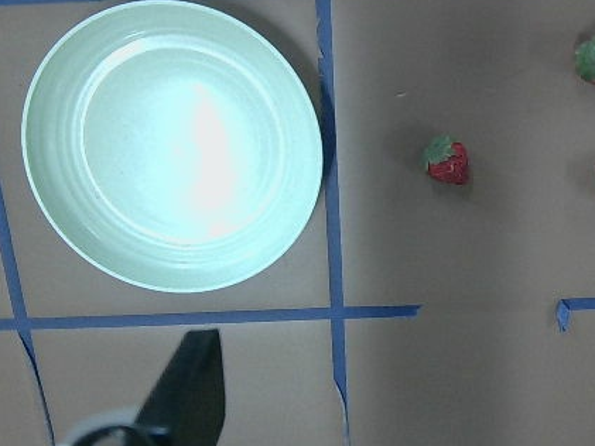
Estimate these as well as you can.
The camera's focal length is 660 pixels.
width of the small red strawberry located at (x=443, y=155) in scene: 30 mm
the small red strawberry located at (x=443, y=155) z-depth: 459 mm
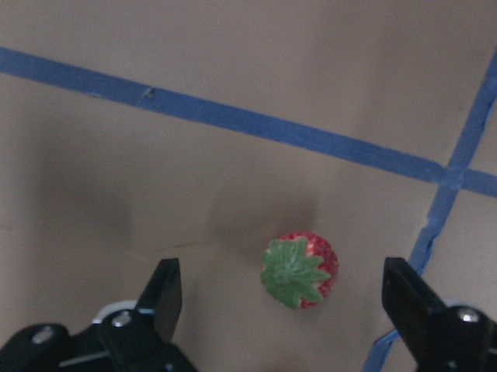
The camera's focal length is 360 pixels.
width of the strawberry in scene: 30 mm
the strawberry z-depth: 142 mm
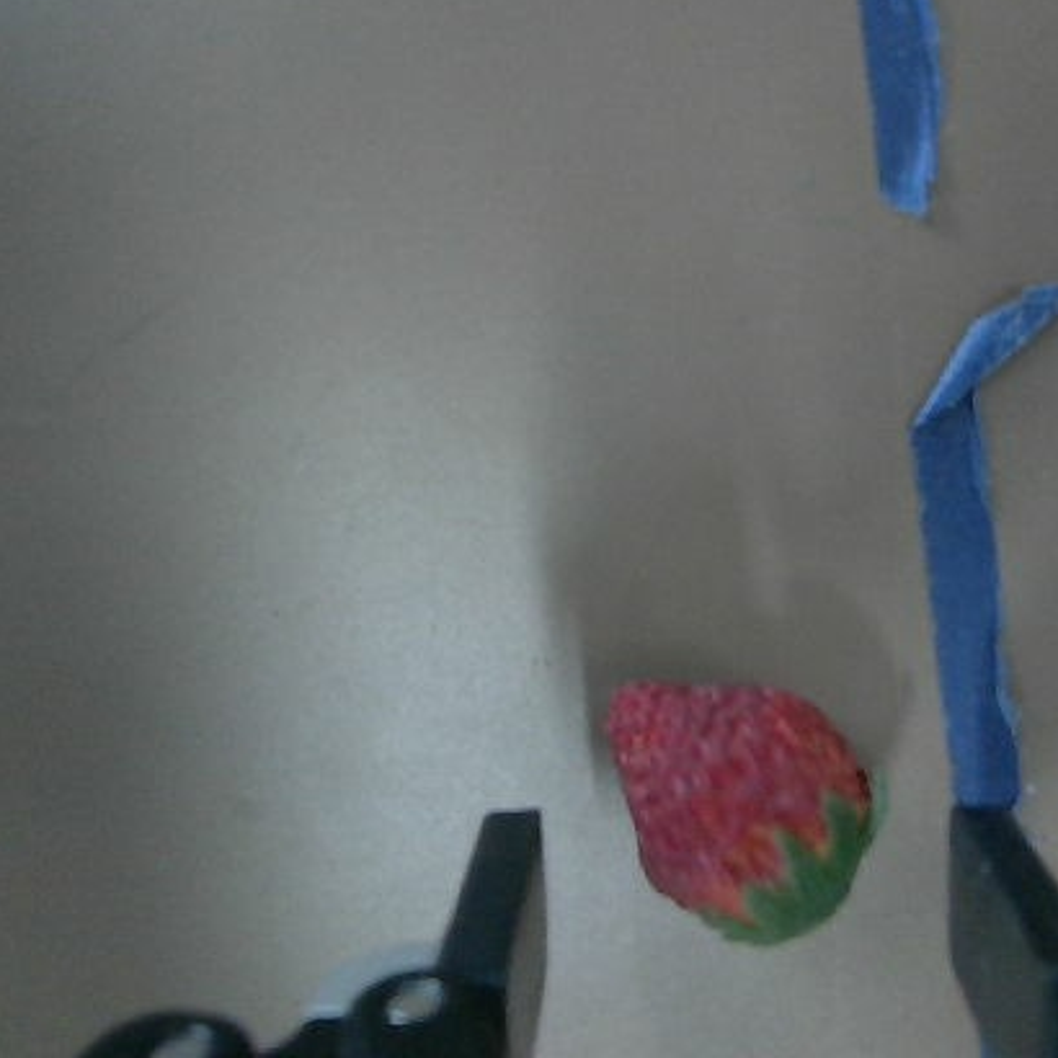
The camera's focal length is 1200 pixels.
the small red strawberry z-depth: 150 mm
